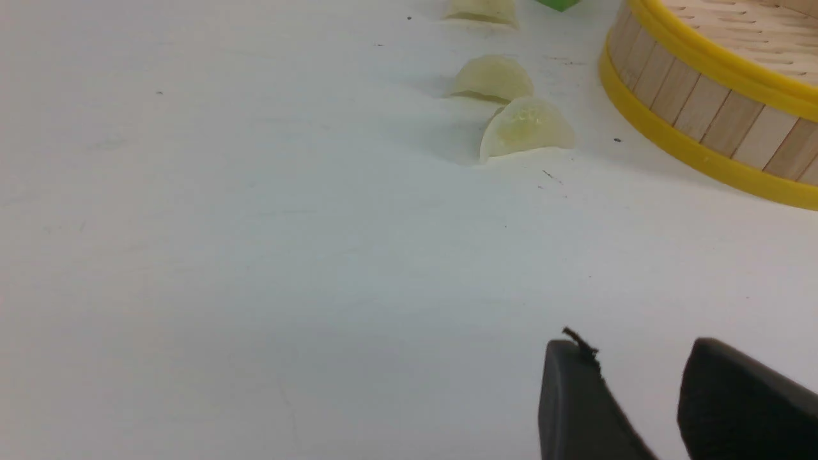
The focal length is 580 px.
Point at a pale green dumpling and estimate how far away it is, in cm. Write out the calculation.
Location: (529, 126)
Opposite edges: (519, 98), (527, 149)
Size in pixels = √((527 - 519)² + (149 - 98)²) = 52 px
Real size ≈ 3.1 cm
Depth = focal length · real size / size in pixels = 580 · 3.1 / 52 = 34.6 cm
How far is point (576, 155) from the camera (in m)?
0.350
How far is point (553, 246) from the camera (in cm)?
29.5
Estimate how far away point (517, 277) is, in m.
0.278
